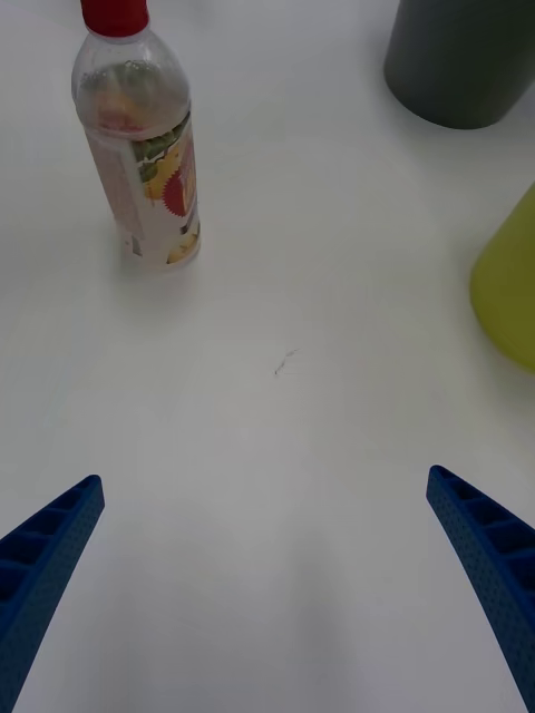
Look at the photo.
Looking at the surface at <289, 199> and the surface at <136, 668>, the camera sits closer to the surface at <136, 668>.
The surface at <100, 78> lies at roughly 22.7 centimeters from the camera.
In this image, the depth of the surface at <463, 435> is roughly 34.9 centimeters.
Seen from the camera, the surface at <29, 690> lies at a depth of 25.9 centimeters.
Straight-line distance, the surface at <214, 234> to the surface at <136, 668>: 33.3 centimeters.
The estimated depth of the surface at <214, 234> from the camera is 39.6 centimeters.
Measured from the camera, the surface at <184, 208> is 32.2 centimeters away.
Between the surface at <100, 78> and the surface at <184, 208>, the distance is 10.6 centimeters.
